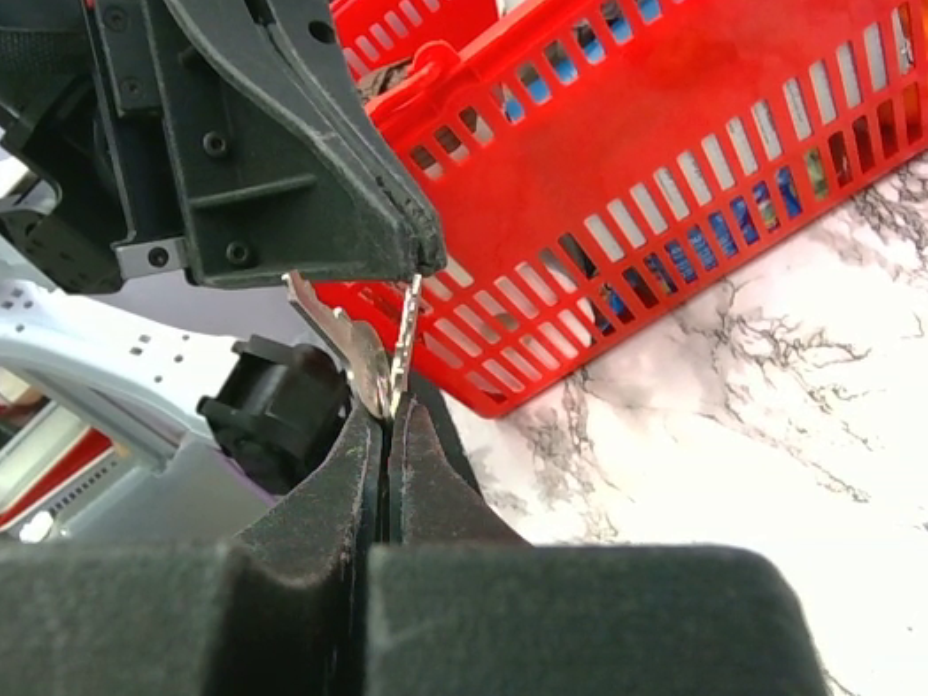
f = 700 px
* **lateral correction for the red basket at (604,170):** right
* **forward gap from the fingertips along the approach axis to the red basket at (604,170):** 22.6 cm
